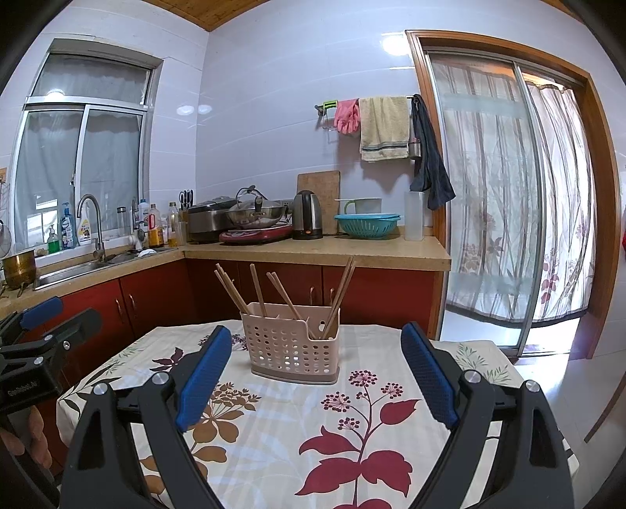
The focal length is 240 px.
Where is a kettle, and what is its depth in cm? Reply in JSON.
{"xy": [307, 211], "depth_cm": 106.3}
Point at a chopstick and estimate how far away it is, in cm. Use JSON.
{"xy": [348, 271], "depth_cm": 42.6}
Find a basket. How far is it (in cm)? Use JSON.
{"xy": [281, 351], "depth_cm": 42.6}
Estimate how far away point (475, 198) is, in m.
1.140
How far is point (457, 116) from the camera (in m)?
1.066
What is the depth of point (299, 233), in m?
1.103
